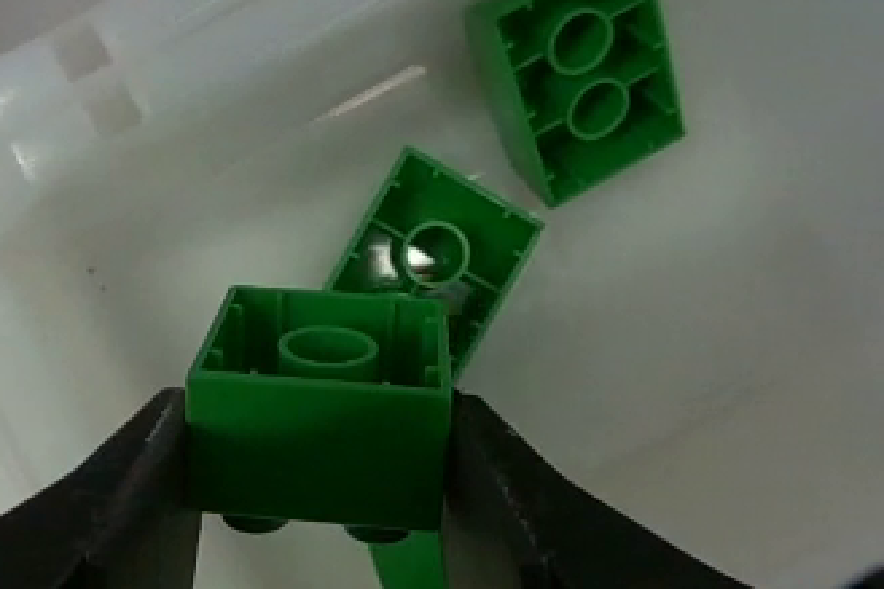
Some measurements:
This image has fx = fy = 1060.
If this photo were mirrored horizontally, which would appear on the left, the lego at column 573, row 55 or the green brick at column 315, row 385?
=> the lego
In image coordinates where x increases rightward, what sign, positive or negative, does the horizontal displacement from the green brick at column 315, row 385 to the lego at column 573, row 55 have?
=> positive
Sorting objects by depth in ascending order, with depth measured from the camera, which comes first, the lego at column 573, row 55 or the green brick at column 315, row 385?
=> the green brick
